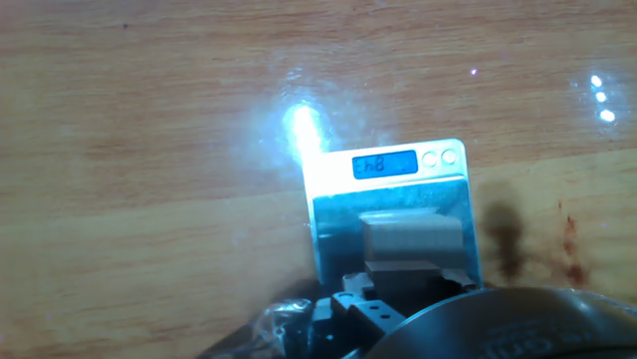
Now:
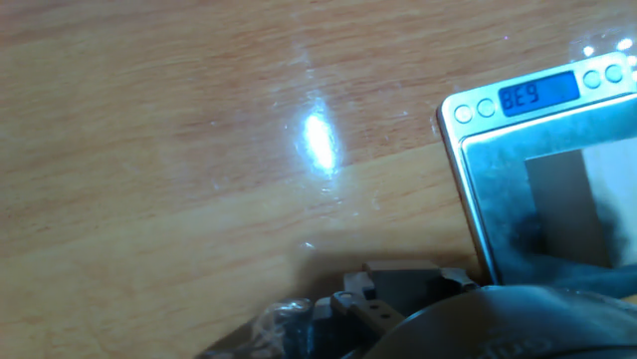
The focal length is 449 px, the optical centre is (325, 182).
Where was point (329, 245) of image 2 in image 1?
[199, 262]
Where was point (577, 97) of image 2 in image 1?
[415, 172]
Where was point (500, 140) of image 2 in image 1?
[342, 197]
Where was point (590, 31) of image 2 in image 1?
[444, 117]
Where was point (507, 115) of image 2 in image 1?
[356, 177]
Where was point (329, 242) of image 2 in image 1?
[199, 259]
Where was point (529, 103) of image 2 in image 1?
[375, 171]
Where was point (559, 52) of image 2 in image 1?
[412, 130]
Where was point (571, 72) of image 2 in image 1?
[414, 151]
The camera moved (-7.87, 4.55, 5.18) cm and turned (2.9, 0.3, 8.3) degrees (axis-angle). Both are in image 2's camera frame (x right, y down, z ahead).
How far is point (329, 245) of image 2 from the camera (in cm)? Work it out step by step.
Same point in image 1: (199, 262)
Lens distortion: small
Without the rotation = (199, 262) rotated by (-2.9, -0.3, -8.3) degrees = (210, 304)
Disparity in x = 210 - 329 = -119 px
Pixels from centre = 210 - 325 = -115 px
Depth = (focal length * move right - pixels from centre * move ahead) / disparity = (449 * (-7.87) - (-115) * 5.18) / (-119) = (-3533.63 - (-595.7)) / (-119) = -2937.93 / (-119) = 24.7 cm
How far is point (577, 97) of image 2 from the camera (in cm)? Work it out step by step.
Same point in image 1: (415, 172)
Lens distortion: small
Without the rotation = (415, 172) rotated by (-2.9, -0.3, -8.3) degrees = (412, 182)
Disparity in x = 412 - 577 = -165 px
Pixels from centre = 412 - 325 = 87 px
Depth = (focal length * move right - pixels from centre * move ahead) / disparity = (449 * (-7.87) - 87 * 5.18) / (-165) = (-3533.63 - 450.66) / (-165) = -3984.29 / (-165) = 24.1 cm
